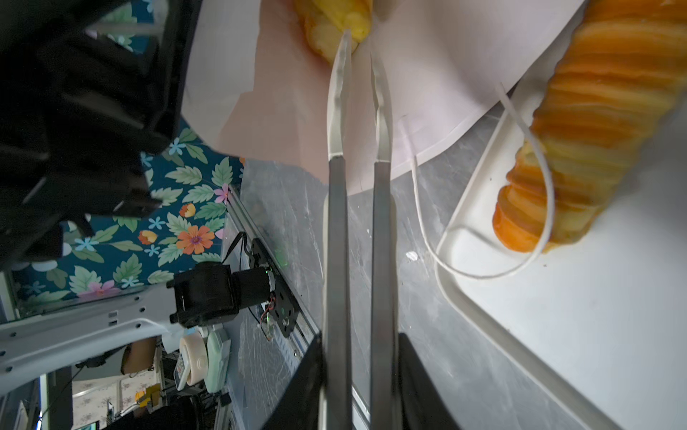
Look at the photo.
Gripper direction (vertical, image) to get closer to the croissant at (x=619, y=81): up.
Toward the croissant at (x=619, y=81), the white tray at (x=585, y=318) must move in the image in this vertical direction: up.
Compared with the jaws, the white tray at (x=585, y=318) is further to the right in the image.
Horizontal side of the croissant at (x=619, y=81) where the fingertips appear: left
